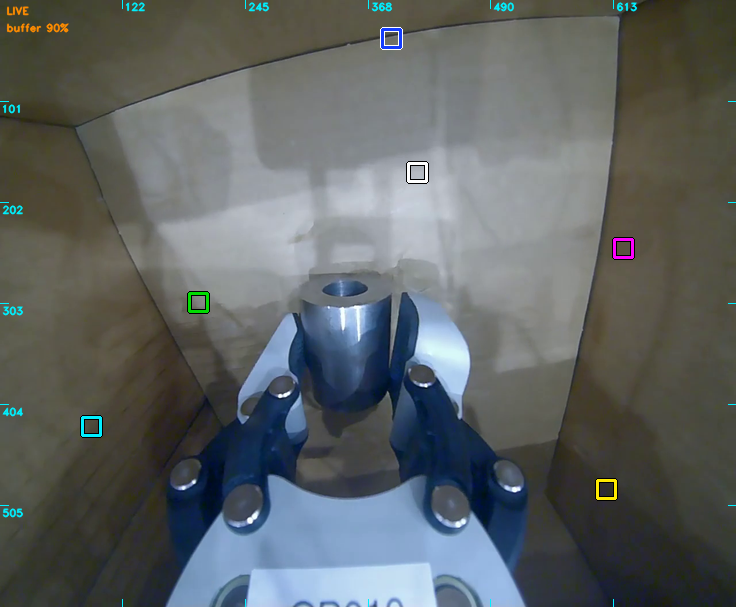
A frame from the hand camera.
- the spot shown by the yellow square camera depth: 14.5 cm
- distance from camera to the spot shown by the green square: 14.3 cm
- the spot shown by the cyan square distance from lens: 9.8 cm
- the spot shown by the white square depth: 11.8 cm
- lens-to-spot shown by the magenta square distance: 12.0 cm
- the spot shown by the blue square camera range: 10.1 cm
